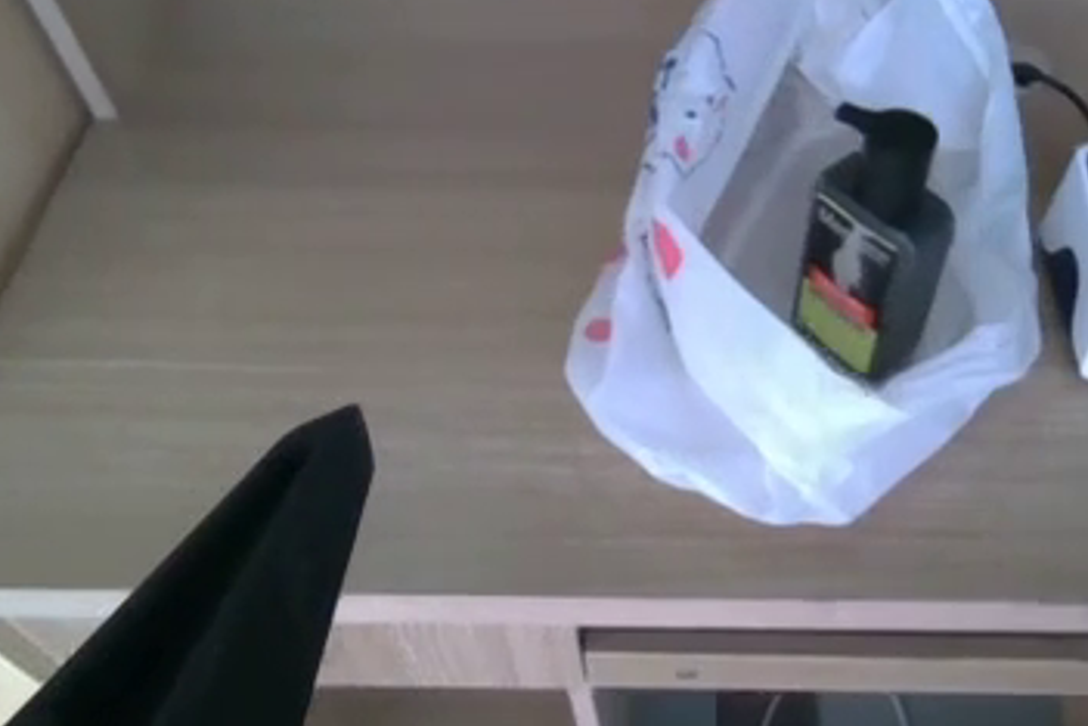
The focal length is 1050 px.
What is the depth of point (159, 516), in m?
0.472
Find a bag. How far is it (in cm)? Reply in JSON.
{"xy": [847, 20], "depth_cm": 56.8}
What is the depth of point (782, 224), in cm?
57.8
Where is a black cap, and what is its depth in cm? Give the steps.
Pixel: (897, 131)
Edges: (877, 213), (888, 108)
Size in the image = √((888 - 877)² + (213 - 108)²) = 106 px
Actual size ≈ 4.2 cm
Depth = focal length × actual size / size in the image = 1050 × 4.2 / 106 = 41.6 cm
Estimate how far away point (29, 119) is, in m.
0.581
